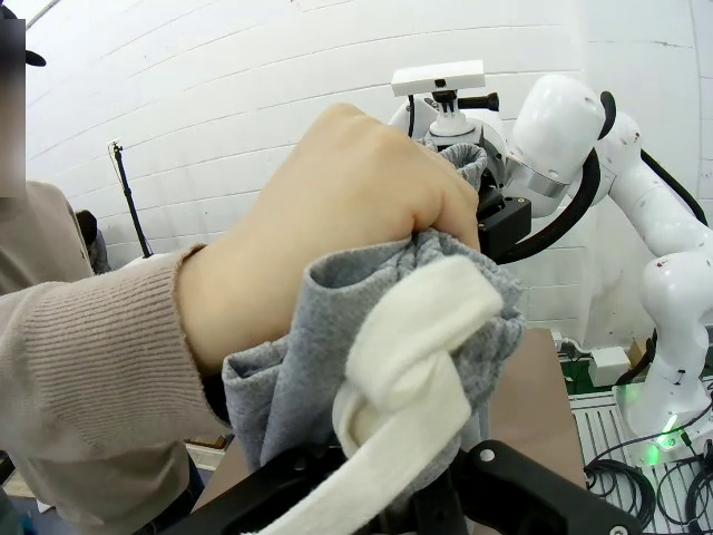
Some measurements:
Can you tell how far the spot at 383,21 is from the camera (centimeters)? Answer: 135.2cm
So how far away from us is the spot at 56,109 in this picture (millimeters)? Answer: 1873mm
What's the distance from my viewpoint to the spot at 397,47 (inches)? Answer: 54.7in
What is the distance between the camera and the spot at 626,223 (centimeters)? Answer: 145.1cm
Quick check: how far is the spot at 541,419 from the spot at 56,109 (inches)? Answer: 111.2in
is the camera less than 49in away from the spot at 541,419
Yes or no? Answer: Yes
